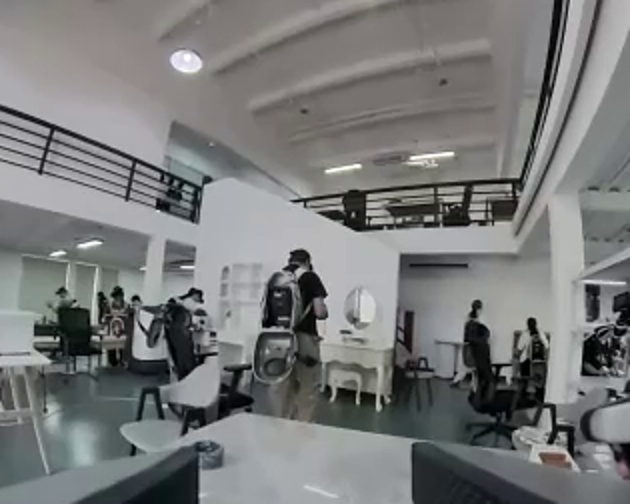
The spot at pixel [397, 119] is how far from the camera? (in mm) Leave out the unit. 7765
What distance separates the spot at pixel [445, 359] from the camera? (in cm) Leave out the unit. 560
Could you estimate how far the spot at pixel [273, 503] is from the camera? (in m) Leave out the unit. 0.52
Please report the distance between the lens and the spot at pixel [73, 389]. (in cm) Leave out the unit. 308
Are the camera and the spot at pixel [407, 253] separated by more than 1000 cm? Nope.
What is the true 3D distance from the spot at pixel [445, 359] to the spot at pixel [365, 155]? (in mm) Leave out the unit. 6447
